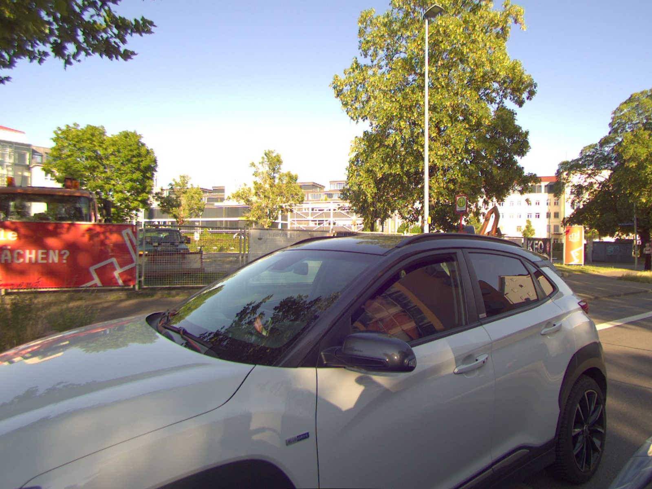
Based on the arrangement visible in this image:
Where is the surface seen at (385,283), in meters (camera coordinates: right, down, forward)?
(0.55, 0.34, 3.71)

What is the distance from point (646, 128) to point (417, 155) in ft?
43.1

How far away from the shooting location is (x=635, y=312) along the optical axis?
943cm

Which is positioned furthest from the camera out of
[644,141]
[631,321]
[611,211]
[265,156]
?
[611,211]

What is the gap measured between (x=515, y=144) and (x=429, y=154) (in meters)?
3.25

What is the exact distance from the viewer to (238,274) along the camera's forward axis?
2.49m

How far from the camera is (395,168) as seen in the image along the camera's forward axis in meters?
16.0

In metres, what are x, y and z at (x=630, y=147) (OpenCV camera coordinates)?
(15.30, -4.69, 19.96)

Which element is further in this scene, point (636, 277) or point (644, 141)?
point (644, 141)

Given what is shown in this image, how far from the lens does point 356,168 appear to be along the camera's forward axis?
18826 millimetres

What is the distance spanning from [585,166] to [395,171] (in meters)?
31.0

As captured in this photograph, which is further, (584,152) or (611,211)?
(584,152)

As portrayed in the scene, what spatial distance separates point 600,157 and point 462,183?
98.2 ft

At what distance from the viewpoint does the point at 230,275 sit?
103 inches

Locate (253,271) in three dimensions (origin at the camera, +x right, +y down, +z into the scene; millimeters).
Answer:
(-432, 157, 2435)

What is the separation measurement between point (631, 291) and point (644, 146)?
32.6ft

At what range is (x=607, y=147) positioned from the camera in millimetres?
37615

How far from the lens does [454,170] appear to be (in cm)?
1484

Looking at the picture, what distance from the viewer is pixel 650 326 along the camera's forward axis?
25.2 feet

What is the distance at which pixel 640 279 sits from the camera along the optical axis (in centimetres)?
1788

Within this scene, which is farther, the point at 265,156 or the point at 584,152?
the point at 584,152

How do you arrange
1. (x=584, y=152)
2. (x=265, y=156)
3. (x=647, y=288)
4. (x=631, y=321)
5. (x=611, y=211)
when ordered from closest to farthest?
(x=631, y=321), (x=647, y=288), (x=265, y=156), (x=611, y=211), (x=584, y=152)

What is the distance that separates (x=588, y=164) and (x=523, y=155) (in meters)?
29.2
